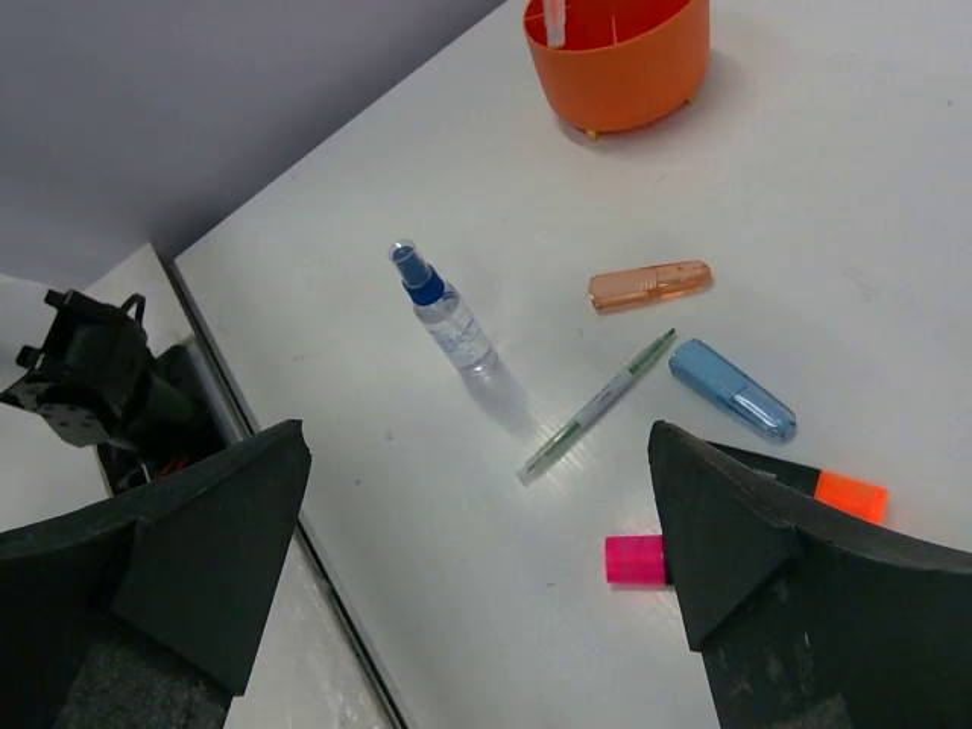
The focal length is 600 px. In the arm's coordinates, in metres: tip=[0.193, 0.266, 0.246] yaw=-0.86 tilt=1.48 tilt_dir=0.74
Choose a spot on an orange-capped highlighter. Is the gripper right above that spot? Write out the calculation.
Orange-capped highlighter: at (635, 287)
Where the gripper would land: (630, 617)
Offset right in the image ~ 0.033 m
Offset up in the image ~ 0.214 m
Image right, in the arm's axes = (cos(yaw), sin(yaw)) = (cos(-0.86), sin(-0.86)) = (0.652, -0.758)
Image up, in the arm's axes = (-sin(yaw), cos(yaw)) = (0.758, 0.652)
Move = offset right * image right + offset up * image up = 0.033 * (0.652, -0.758) + 0.214 * (0.758, 0.652) = (0.184, 0.115) m
Target = tip + move = (0.193, 0.266) + (0.184, 0.115) = (0.377, 0.381) m
Distance to move = sqrt(0.184**2 + 0.115**2) = 0.217 m
Lined up (within 0.02 m)? 0.217 >= 0.02, so no
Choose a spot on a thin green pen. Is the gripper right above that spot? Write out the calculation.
Thin green pen: at (558, 444)
Where the gripper would land: (630, 617)
Offset right in the image ~ -0.033 m
Offset up in the image ~ 0.107 m
Image right, in the arm's axes = (cos(yaw), sin(yaw)) = (cos(-0.86), sin(-0.86)) = (0.652, -0.758)
Image up, in the arm's axes = (-sin(yaw), cos(yaw)) = (0.758, 0.652)
Move = offset right * image right + offset up * image up = -0.033 * (0.652, -0.758) + 0.107 * (0.758, 0.652) = (0.060, 0.095) m
Target = tip + move = (0.193, 0.266) + (0.060, 0.095) = (0.253, 0.361) m
Distance to move = sqrt(0.060**2 + 0.095**2) = 0.112 m
Lined up (within 0.02 m)? 0.112 >= 0.02, so no
